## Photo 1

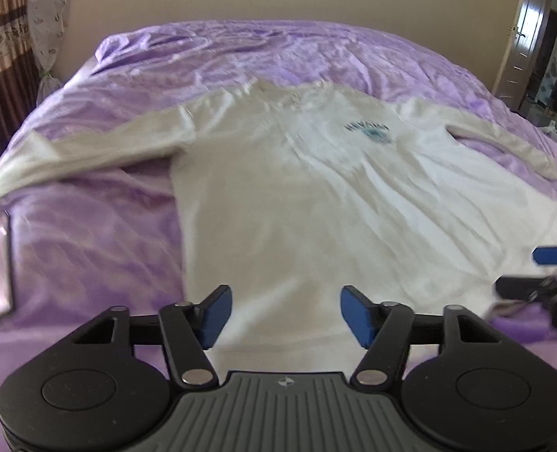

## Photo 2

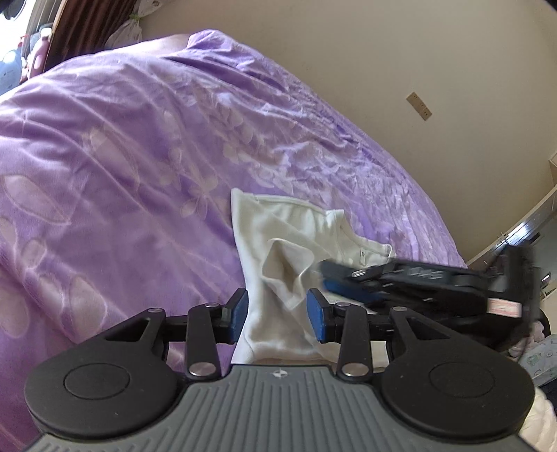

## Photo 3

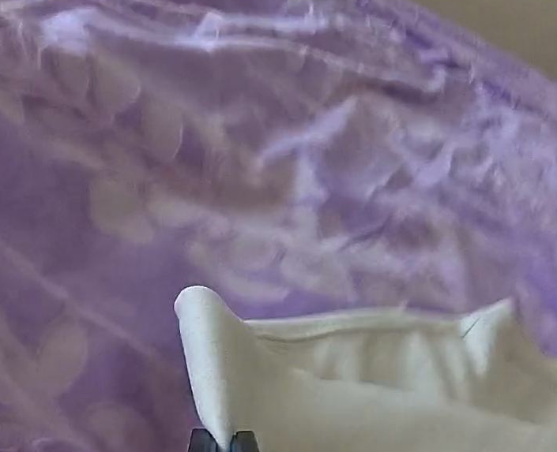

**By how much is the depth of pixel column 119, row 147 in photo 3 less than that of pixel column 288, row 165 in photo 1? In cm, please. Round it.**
15 cm

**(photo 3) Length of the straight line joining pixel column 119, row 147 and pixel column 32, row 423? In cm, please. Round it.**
15 cm

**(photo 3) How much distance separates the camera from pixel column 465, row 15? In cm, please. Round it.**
170 cm

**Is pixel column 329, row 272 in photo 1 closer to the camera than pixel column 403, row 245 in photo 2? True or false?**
true

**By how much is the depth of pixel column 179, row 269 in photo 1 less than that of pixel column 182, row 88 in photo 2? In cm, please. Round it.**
6 cm

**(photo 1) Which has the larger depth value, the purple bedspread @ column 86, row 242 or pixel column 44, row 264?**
the purple bedspread @ column 86, row 242

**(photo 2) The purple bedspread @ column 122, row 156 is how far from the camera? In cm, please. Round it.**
21 cm

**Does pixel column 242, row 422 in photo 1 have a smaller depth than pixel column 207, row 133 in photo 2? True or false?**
true

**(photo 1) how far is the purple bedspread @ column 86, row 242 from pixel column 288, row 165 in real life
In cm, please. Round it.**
29 cm

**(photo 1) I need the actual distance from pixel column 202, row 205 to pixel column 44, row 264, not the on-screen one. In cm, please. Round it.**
18 cm

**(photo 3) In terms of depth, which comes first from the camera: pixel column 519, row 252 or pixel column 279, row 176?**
pixel column 279, row 176

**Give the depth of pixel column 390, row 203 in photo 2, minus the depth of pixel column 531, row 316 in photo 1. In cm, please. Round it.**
60 cm

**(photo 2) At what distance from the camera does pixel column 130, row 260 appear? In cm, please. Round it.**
18 cm

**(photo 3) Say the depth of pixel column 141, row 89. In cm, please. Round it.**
30 cm

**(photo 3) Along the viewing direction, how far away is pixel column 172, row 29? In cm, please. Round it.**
38 cm

